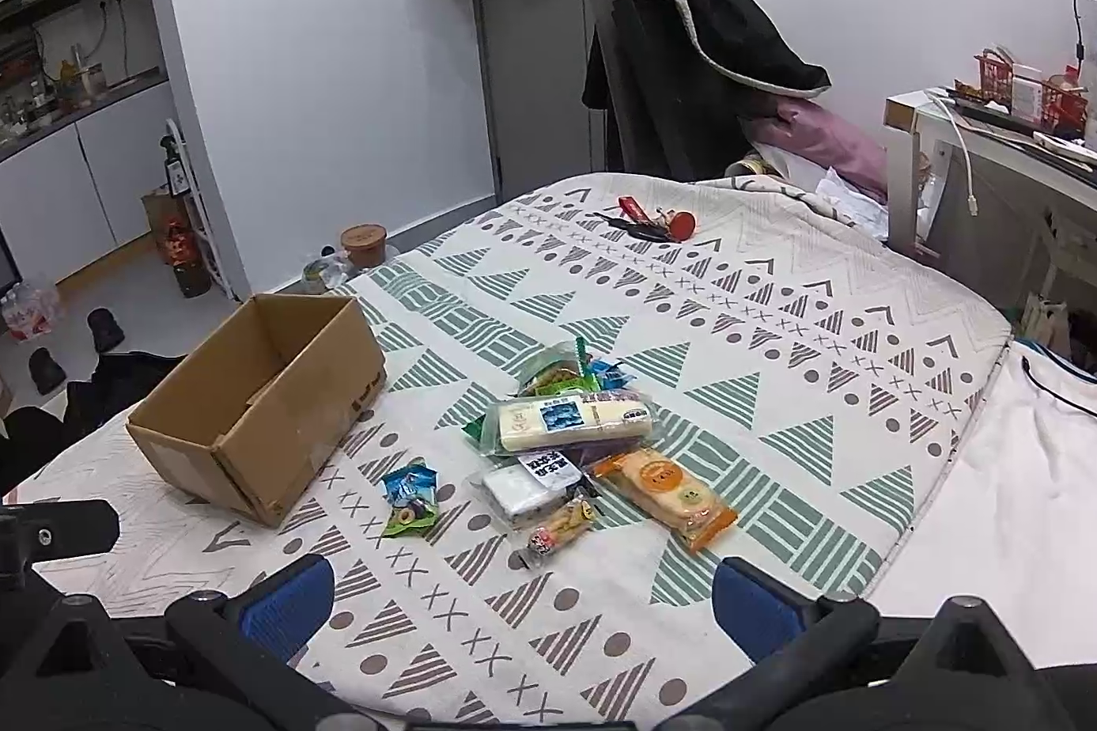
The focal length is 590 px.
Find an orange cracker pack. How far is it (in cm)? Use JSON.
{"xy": [671, 498], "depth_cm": 39.1}
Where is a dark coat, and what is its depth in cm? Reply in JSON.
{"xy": [737, 20], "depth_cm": 77.1}
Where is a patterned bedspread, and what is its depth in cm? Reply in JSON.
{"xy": [782, 340], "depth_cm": 54.8}
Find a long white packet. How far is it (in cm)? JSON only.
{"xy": [573, 423], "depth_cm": 42.9}
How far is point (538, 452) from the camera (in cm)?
43.5
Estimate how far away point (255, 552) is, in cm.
42.9
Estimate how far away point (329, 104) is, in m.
1.420
